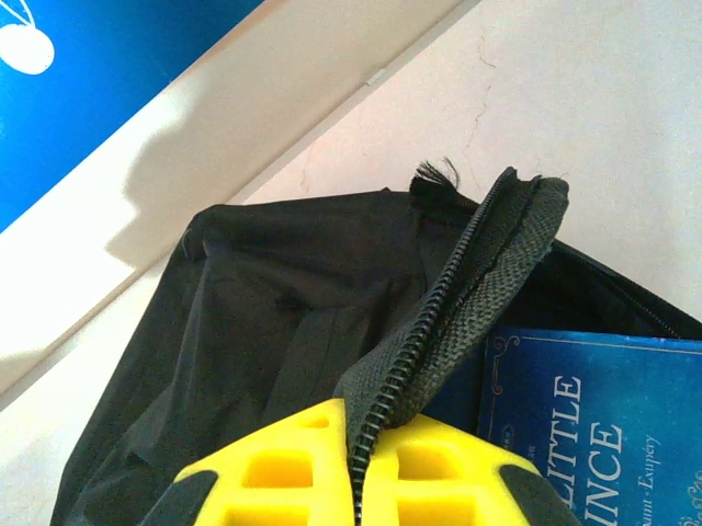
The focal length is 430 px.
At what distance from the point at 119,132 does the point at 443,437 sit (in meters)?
0.43

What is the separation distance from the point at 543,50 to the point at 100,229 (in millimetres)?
485

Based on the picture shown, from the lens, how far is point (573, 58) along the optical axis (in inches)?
15.21

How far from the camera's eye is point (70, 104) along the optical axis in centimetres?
37.0

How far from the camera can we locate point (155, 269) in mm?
508

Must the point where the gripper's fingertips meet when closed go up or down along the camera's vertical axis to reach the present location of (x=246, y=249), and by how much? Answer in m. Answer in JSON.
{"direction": "up", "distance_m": 0.046}

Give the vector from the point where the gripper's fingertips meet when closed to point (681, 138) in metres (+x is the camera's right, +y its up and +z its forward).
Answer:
(0.247, 0.128, 0.227)

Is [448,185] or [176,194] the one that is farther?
[176,194]

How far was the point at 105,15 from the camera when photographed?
34.1 cm

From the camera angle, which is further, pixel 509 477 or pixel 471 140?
pixel 471 140

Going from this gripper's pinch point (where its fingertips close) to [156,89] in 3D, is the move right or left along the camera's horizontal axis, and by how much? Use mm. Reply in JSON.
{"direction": "left", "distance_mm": 184}

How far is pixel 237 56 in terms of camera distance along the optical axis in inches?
16.34

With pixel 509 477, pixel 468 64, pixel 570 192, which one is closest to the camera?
pixel 509 477

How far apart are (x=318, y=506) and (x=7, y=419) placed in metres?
0.61

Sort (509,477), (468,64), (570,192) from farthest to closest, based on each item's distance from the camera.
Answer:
(468,64)
(570,192)
(509,477)

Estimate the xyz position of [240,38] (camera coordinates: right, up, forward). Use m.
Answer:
(-0.105, 0.212, 0.405)

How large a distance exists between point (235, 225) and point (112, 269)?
9.34 inches

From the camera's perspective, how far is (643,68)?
356 millimetres

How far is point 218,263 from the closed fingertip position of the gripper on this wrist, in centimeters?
28.3

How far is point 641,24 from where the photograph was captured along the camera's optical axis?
0.37m

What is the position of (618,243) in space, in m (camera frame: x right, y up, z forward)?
(0.193, 0.013, 0.309)

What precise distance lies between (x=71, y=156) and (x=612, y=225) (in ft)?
1.53

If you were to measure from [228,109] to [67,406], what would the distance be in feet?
1.21

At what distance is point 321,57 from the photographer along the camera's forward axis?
46.2 cm

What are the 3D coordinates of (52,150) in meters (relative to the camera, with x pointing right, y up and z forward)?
(-0.272, 0.101, 0.387)

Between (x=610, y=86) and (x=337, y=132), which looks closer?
(x=610, y=86)

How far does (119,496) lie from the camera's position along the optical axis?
11.31 inches
